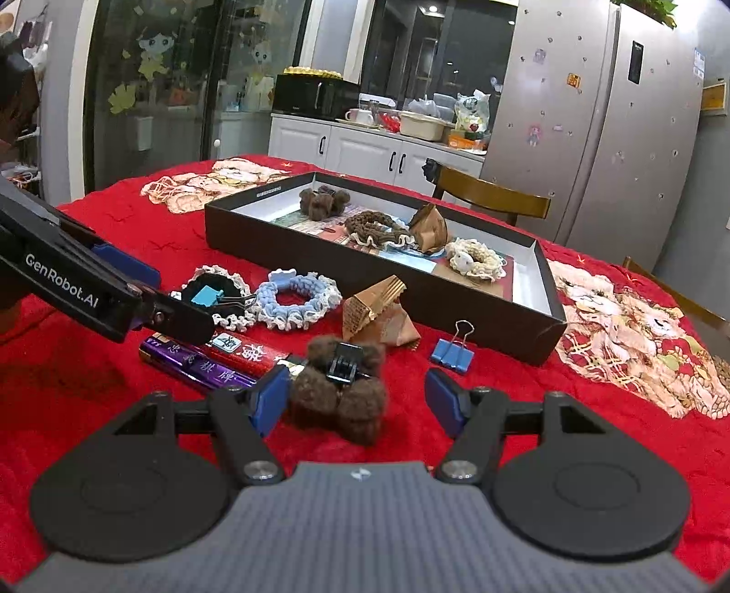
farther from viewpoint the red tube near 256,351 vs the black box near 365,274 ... black box
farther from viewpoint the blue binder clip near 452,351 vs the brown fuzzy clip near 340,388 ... blue binder clip
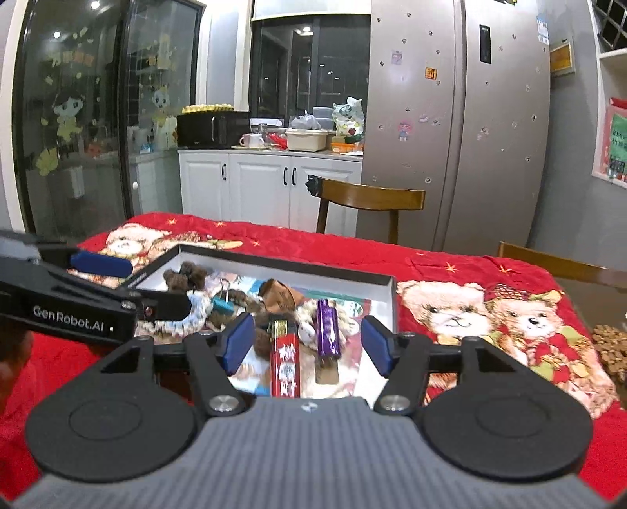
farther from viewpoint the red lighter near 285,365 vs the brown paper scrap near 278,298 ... brown paper scrap
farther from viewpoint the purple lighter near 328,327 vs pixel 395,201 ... pixel 395,201
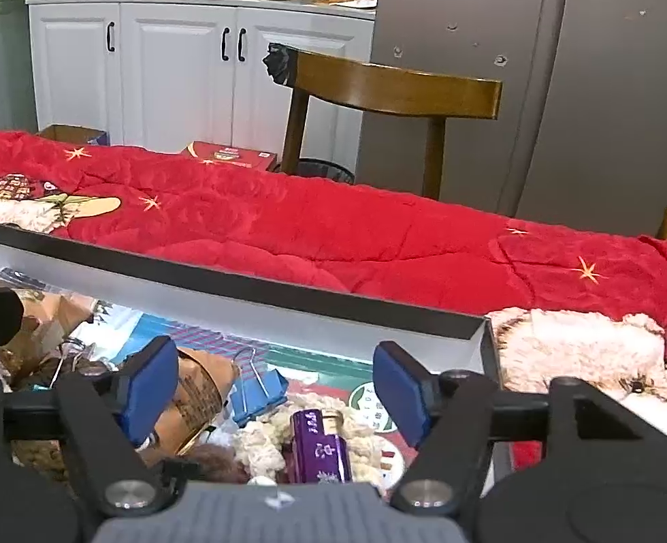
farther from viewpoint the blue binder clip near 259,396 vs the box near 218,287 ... box
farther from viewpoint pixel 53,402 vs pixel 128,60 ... pixel 128,60
